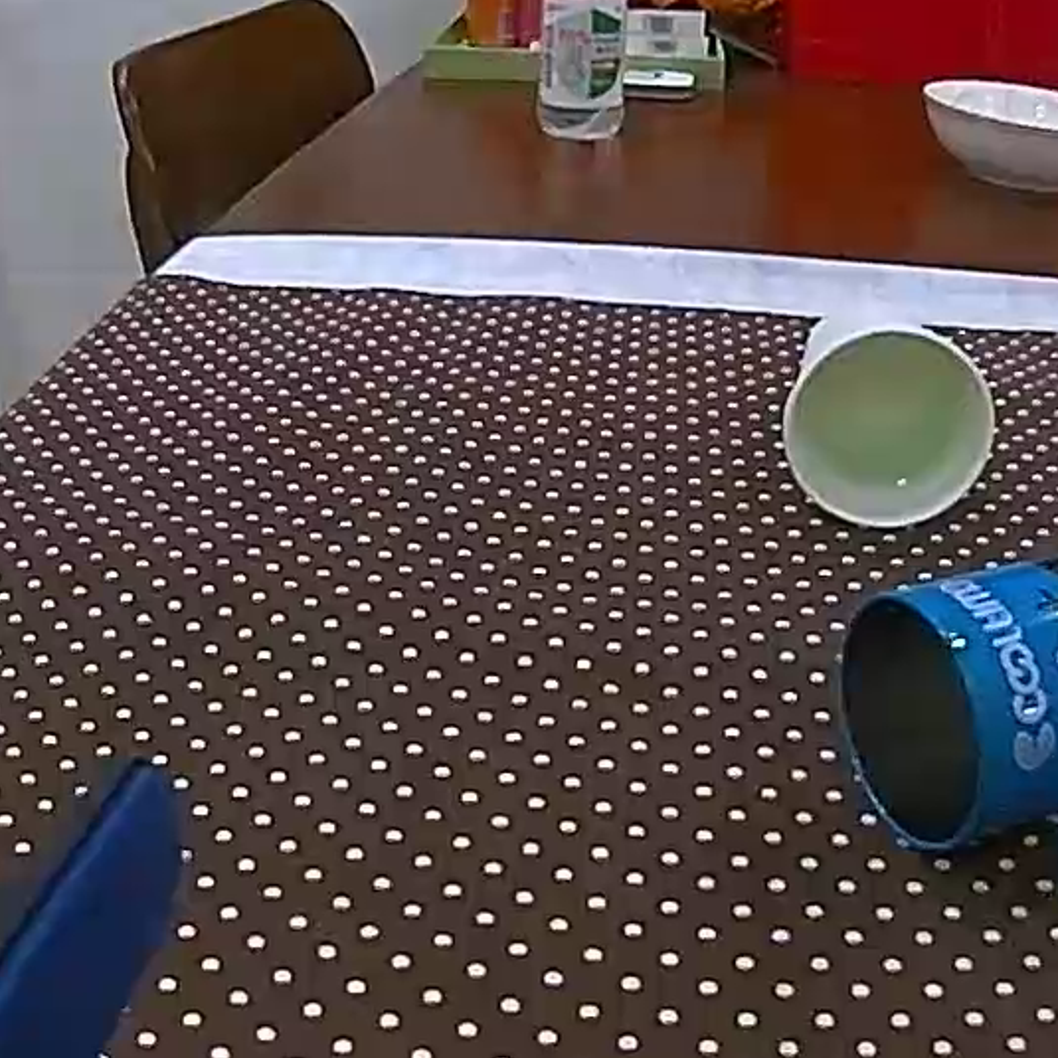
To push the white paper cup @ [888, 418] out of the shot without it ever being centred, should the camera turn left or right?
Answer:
left
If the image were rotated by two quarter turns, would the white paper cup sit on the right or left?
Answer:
left
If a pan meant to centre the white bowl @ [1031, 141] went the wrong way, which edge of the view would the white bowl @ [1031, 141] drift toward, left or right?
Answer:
right
